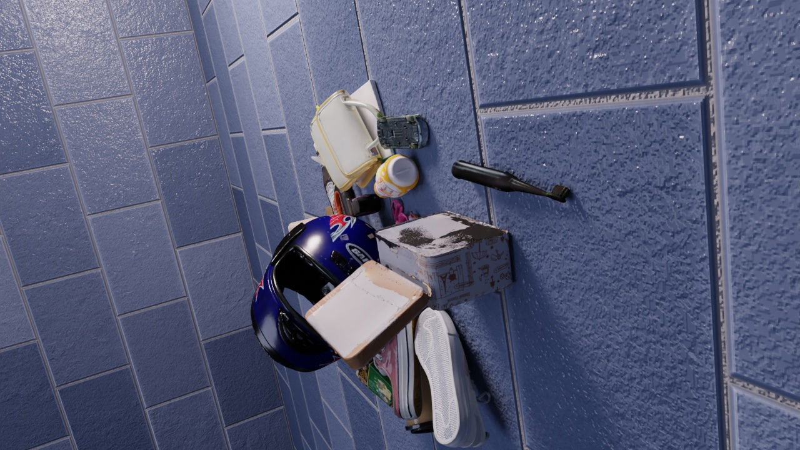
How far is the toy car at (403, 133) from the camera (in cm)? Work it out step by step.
Opposite edges: (377, 134), (429, 130)
True span ≈ 8.4 cm
Span in pixels = sqrt((429 - 377)^2 + (134 - 130)^2) = 52 px
Focal length ≈ 570 px
Depth = focal length * true span / span in pixels = 570 * 8.4 / 52 = 92.1 cm
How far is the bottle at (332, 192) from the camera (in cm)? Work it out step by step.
Opposite edges: (323, 164), (337, 214)
True span ≈ 11.5 cm
Span in pixels = sqrt((337 - 323)^2 + (214 - 164)^2) = 52 px
Depth = focal length * true span / span in pixels = 570 * 11.5 / 52 = 126.1 cm
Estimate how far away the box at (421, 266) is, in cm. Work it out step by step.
Opposite edges: (315, 330), (501, 228)
True span ≈ 28.9 cm
Span in pixels = sqrt((501 - 315)^2 + (330 - 228)^2) = 212 px
Depth = focal length * true span / span in pixels = 570 * 28.9 / 212 = 77.7 cm
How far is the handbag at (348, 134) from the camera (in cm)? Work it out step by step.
Opposite edges: (344, 90), (344, 191)
True span ≈ 18.3 cm
Span in pixels = 191 - 90 = 101 px
Depth = focal length * true span / span in pixels = 570 * 18.3 / 101 = 103.3 cm
